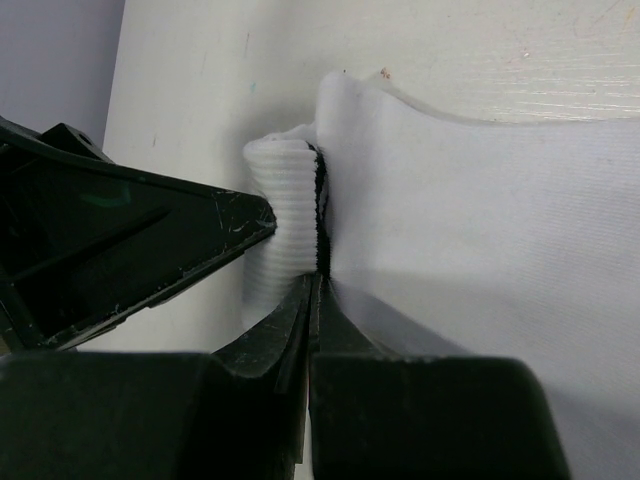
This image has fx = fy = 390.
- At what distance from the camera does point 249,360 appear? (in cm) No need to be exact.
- 7 cm
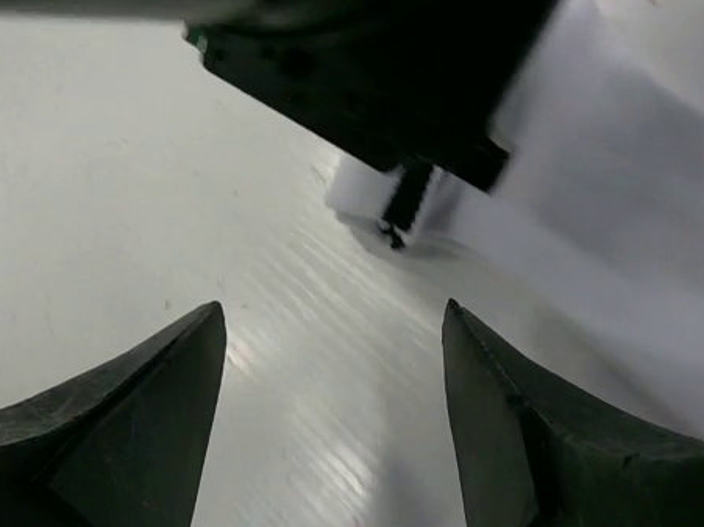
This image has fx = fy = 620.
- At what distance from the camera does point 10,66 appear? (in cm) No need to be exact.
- 31 cm
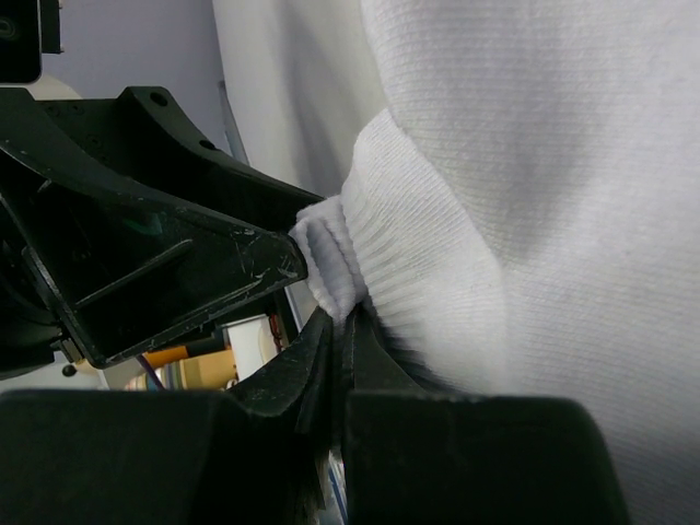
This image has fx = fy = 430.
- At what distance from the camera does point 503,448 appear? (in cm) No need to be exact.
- 3 cm
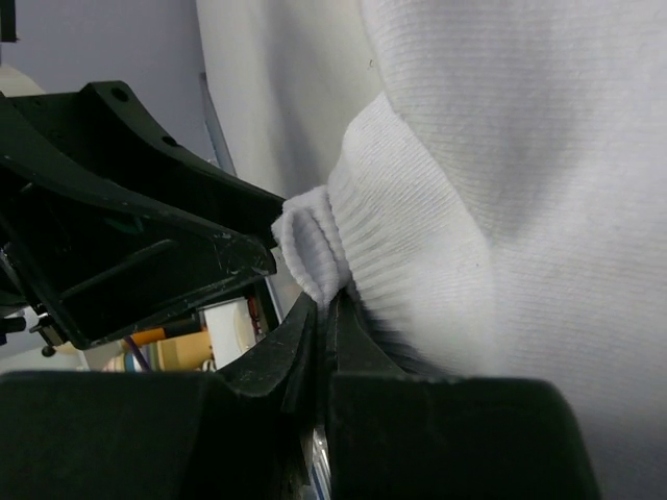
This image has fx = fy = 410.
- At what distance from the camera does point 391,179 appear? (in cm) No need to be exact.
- 10 cm
